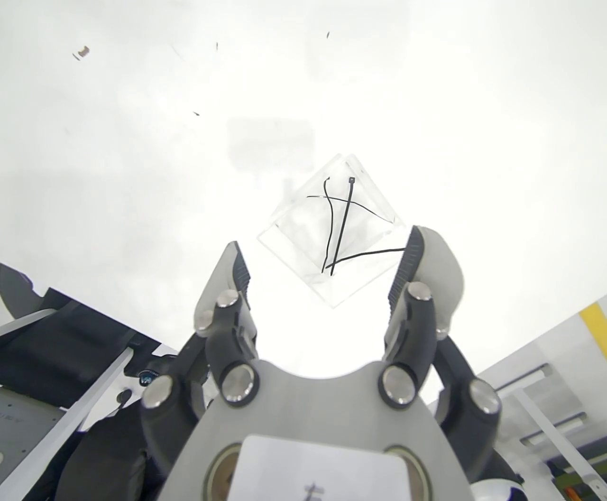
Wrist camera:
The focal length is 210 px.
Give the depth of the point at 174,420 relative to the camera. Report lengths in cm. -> That's 6.1 centimeters.
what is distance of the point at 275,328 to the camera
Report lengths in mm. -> Around 250 millimeters.
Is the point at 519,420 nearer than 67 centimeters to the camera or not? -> nope
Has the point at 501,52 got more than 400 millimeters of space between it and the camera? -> nope
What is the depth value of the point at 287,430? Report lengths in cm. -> Looks like 5.0 centimeters.
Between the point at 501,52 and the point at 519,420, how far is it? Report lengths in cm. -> Best guess: 233.4 centimeters.
